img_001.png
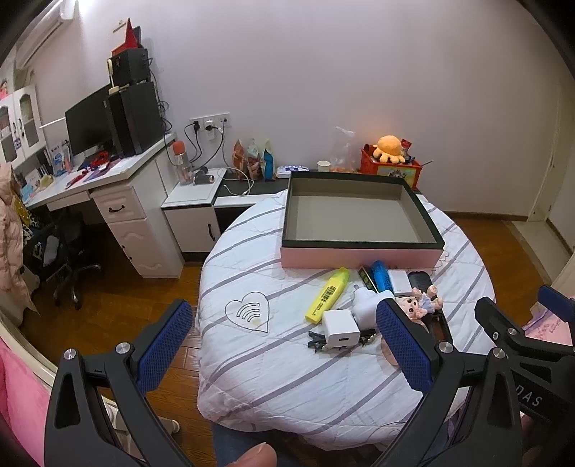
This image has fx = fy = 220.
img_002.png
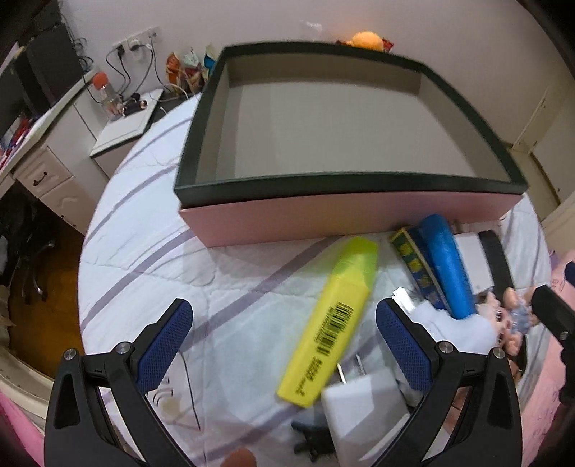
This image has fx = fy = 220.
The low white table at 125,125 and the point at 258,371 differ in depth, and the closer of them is the point at 258,371.
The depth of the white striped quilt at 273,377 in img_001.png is 23.1 cm.
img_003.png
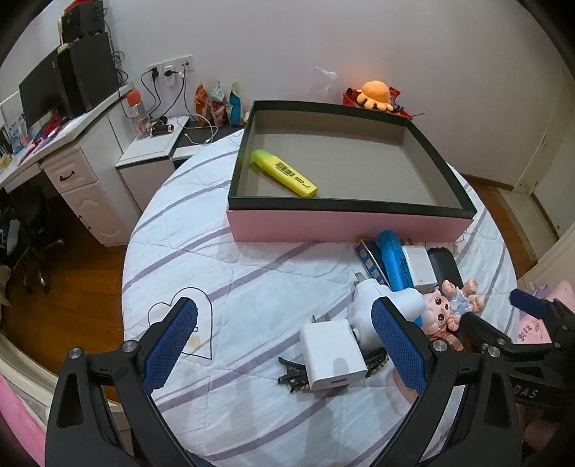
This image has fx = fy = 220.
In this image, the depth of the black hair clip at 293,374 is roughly 14.9 cm.
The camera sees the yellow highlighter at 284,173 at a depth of 26.3 cm.
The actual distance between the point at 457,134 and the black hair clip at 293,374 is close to 188.6 cm.
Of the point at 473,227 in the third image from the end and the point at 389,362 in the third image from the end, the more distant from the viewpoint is the point at 473,227 in the third image from the end.
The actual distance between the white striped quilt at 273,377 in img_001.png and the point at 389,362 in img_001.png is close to 15.1 cm.
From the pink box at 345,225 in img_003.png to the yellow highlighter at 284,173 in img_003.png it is 10.4 cm.
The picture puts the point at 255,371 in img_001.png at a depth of 23.7 cm.
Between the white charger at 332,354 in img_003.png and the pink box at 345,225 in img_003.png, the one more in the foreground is the white charger.
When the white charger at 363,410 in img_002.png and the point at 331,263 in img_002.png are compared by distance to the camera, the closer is the white charger at 363,410 in img_002.png.
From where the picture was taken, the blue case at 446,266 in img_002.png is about 11.0 cm away.
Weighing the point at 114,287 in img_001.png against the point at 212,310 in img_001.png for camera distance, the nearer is the point at 212,310 in img_001.png.
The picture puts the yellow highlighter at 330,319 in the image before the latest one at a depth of 10.9 cm.
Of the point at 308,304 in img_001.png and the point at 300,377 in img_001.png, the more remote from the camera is the point at 308,304 in img_001.png.
